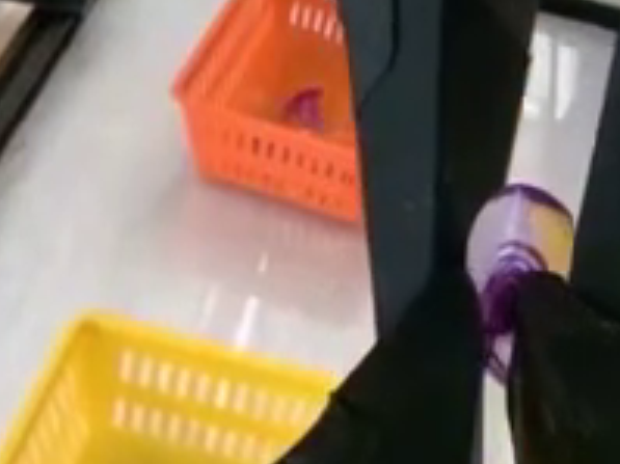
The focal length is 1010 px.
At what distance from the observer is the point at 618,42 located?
102 millimetres

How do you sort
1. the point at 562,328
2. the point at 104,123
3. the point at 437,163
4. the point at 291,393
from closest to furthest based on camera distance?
the point at 562,328
the point at 437,163
the point at 291,393
the point at 104,123

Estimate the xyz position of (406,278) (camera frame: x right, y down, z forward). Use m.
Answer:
(0.011, 0.005, 0.115)

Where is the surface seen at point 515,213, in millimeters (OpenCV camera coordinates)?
(24, -2, 115)

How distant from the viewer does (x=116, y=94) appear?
52.2 centimetres

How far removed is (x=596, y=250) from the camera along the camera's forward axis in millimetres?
105

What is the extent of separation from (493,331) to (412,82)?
0.104 ft

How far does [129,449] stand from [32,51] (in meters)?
0.227

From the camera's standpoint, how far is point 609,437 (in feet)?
0.229

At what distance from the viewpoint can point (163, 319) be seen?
0.437 metres

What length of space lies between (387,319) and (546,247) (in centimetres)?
2.0

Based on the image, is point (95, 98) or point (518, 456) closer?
point (518, 456)

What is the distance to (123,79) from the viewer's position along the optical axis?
0.530 meters

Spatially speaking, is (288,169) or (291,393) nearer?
(291,393)

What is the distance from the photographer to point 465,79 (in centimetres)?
11.9

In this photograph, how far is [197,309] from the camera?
44.2cm

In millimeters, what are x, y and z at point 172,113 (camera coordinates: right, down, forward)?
(-69, -61, 520)

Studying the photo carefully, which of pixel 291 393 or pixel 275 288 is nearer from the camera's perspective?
pixel 291 393

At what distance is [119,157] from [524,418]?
0.421 metres

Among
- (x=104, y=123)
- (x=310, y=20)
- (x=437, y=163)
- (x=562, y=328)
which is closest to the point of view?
(x=562, y=328)

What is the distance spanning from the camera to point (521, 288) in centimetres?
10.1

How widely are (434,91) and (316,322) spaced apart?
0.339 metres

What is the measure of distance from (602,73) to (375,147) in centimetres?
52.1
